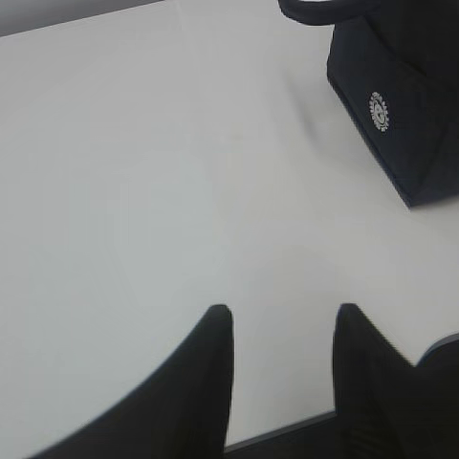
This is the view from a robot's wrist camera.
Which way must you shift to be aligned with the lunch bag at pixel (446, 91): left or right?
Right.
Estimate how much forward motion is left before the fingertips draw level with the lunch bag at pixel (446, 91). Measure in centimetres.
About 24.5 cm.
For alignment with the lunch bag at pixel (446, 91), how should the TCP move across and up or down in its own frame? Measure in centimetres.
Right: 11.8 cm, up: 3.7 cm.
